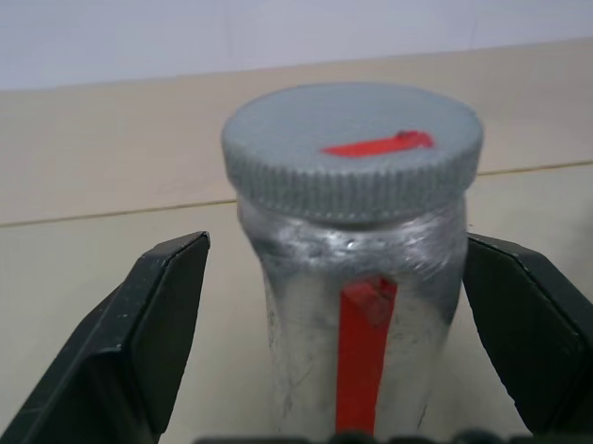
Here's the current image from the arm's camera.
what depth is pixel (509, 260) at
I need it in centimeters.

7.3

I'm checking: the grey ribbed lid at (353, 146) further than 10 centimetres from the camera? Write 1 for yes and 0 for no.

0

So is pixel (566, 343) further from the camera than 9 centimetres, would you say? Write 1 for yes and 0 for no.

0

i need the depth for pixel (528, 349)
I need it in centimeters.

6.9

